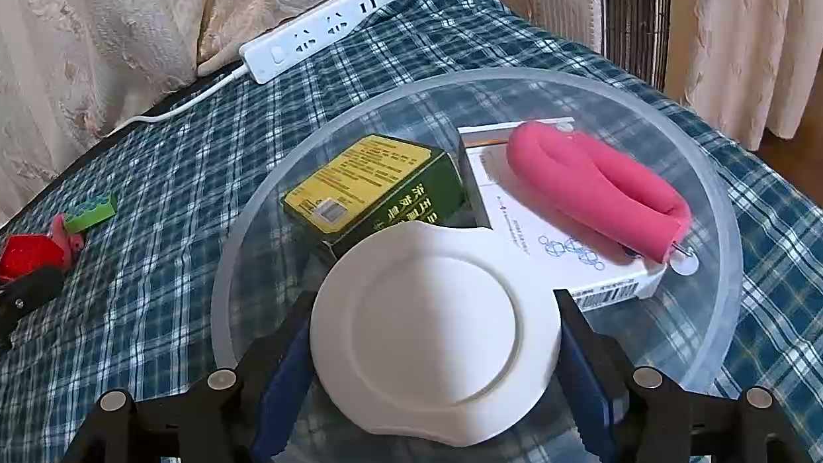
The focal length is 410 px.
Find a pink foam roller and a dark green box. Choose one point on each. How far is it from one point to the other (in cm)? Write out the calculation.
Pink foam roller: at (593, 181), depth ≈ 13.9 cm
Dark green box: at (375, 195), depth ≈ 16.7 cm
Difference in the image plane ≈ 8.2 cm
Depth difference = 16.7 - 13.9 = 2.8 cm
Total distance = √(difference in the image plane² + depth difference²) = √(8.2² + 2.8²) = 8.7 cm
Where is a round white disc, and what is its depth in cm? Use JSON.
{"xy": [427, 328], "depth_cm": 10.4}
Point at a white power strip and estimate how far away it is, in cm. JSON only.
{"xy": [316, 32], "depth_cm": 40.8}
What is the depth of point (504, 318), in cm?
10.3
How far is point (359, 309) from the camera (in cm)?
10.8
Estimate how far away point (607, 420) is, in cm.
6.6
